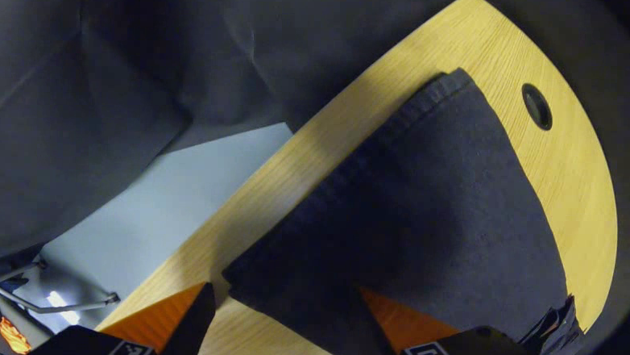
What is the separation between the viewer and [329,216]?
130 millimetres

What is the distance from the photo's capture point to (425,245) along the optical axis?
5.21 inches

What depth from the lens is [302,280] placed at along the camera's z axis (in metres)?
0.129

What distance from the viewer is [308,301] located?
128mm

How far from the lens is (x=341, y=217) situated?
0.130 m

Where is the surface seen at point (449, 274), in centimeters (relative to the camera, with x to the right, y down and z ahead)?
(8.5, 6.6, 13.4)

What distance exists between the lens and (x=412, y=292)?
0.434 ft

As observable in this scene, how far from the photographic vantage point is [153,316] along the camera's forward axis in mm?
83

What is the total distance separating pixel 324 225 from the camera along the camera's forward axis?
0.130 m

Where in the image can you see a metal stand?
[71,308]

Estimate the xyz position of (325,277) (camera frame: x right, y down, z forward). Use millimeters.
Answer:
(7, 61, 129)
